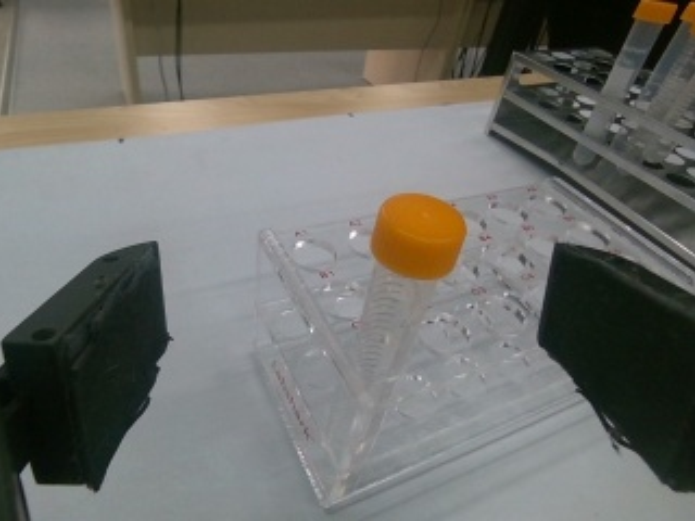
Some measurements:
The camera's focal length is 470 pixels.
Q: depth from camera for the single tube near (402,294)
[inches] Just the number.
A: 4.6
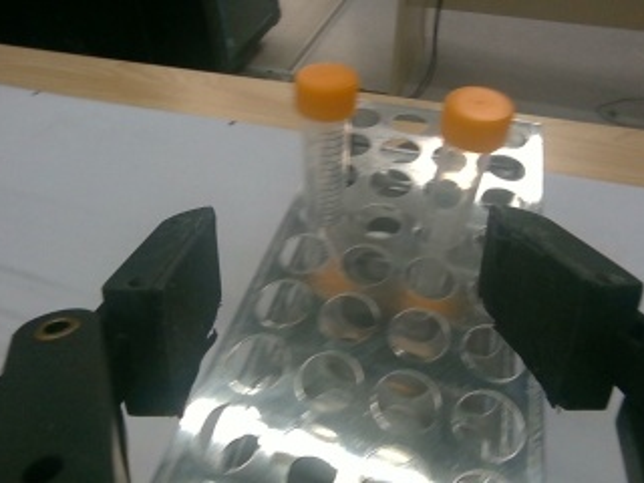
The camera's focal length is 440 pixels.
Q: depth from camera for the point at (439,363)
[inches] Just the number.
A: 5.3
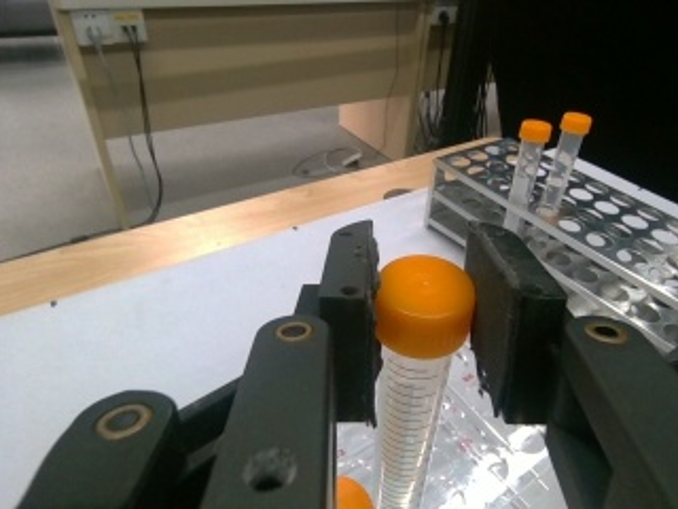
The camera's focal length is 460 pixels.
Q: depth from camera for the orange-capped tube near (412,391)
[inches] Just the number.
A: 3.9
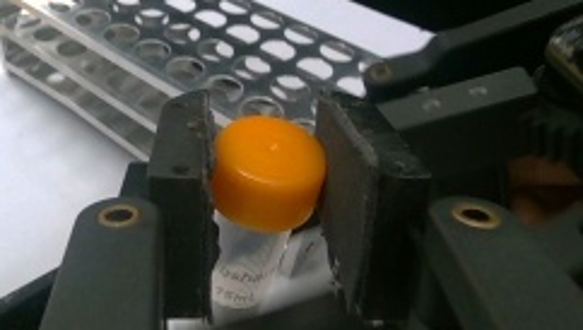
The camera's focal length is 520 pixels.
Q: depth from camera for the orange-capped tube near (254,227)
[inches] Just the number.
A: 3.8
